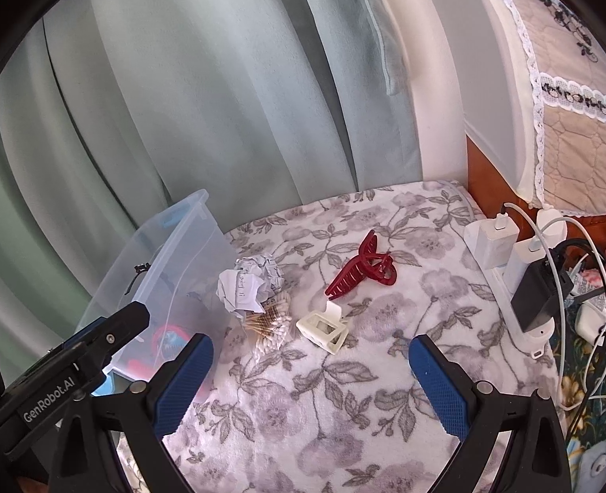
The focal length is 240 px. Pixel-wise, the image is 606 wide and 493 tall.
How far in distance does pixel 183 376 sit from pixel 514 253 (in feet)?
0.882

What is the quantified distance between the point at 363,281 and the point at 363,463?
0.731ft

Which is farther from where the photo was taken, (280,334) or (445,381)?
(280,334)

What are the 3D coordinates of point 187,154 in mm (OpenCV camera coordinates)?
(-213, -173, 393)

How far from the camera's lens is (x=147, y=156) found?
40.8cm

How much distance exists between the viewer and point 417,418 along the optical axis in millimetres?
165

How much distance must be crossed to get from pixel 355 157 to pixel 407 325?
0.941ft

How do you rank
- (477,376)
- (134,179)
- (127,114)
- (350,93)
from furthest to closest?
(134,179) → (127,114) → (350,93) → (477,376)

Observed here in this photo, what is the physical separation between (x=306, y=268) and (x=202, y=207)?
0.601 feet

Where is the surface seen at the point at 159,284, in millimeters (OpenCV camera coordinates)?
(-162, 40, 238)

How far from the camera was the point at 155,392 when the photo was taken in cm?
6.1

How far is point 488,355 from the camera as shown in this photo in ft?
0.568

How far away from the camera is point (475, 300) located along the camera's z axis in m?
0.222

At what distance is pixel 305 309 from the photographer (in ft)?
1.039

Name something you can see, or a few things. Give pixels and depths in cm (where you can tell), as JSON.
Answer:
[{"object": "clear plastic bin", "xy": [186, 239]}, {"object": "white clip", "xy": [324, 326], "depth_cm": 26.1}, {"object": "black adapter", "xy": [540, 298]}, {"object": "power strip", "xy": [506, 301], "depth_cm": 18.5}, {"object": "quilted cover", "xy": [573, 105]}]

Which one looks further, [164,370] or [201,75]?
[201,75]

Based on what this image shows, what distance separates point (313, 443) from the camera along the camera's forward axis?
0.598ft

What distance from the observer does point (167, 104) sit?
0.311 meters
